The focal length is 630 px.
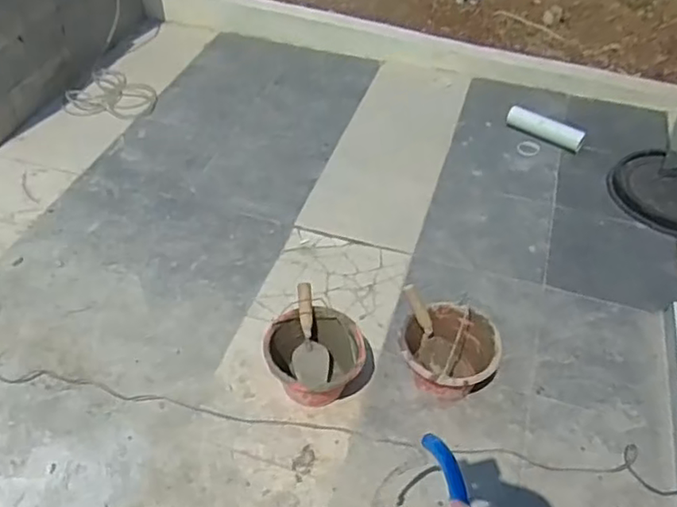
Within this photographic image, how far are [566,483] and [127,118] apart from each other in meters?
1.940

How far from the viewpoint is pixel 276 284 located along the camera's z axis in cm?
186.2

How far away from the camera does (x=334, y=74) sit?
2667mm

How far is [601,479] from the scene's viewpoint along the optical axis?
150.2cm

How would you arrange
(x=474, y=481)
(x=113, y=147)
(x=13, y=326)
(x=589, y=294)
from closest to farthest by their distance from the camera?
(x=474, y=481), (x=13, y=326), (x=589, y=294), (x=113, y=147)

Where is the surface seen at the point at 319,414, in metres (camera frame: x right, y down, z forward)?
(-0.048, 0.409, 1.594)

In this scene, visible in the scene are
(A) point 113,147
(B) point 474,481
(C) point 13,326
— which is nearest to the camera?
(B) point 474,481

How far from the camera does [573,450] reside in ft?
5.124

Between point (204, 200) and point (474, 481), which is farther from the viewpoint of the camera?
point (204, 200)

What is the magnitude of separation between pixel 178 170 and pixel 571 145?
4.627 ft

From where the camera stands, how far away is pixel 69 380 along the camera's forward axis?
1586mm

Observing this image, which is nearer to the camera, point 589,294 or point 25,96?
point 589,294

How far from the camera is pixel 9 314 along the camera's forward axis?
1.730 m

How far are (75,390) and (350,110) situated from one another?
4.786 feet

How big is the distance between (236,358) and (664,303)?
123.4 cm

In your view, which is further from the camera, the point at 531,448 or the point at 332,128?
the point at 332,128

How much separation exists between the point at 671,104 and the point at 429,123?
0.925m

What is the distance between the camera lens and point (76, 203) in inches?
80.68

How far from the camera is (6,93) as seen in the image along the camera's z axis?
221.7cm

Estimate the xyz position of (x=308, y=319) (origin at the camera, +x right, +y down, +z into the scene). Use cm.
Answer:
(-7.5, 16.7, 157.7)

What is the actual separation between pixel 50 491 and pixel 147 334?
17.60 inches

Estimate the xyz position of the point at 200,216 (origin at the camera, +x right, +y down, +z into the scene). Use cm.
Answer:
(-44.7, -12.0, 203.0)

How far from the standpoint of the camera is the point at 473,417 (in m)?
1.586
